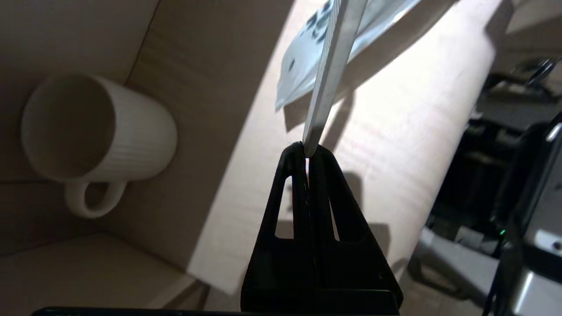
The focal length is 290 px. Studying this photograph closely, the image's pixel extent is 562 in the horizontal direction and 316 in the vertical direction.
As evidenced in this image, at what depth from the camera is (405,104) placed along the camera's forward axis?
28.1 centimetres

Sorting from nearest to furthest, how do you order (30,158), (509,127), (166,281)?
1. (30,158)
2. (166,281)
3. (509,127)

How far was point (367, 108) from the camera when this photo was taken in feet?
0.935

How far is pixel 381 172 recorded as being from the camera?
0.913ft

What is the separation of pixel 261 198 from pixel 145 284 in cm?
13.5

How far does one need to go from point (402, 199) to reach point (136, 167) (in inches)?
9.99

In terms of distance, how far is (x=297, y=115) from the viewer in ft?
0.963

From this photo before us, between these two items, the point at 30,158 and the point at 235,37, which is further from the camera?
the point at 235,37

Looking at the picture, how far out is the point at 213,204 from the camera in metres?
0.307

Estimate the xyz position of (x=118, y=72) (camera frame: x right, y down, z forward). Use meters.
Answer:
(-0.185, -0.102, 0.321)

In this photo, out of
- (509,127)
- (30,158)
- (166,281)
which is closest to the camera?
(30,158)

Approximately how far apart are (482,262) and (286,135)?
69.8 centimetres

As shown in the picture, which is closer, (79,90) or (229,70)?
(79,90)

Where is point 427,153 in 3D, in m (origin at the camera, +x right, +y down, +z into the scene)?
(0.139, -0.009, 0.272)

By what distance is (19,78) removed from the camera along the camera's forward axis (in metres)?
0.231

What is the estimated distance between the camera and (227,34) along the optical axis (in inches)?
12.35

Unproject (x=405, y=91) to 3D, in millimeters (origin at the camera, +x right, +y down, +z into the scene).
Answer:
(123, -70, 281)

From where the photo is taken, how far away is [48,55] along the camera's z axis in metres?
0.245

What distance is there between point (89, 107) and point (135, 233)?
147mm

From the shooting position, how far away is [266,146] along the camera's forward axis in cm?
29.5

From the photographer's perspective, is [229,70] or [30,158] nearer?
[30,158]

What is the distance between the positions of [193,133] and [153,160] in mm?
53

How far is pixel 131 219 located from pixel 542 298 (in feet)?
1.552
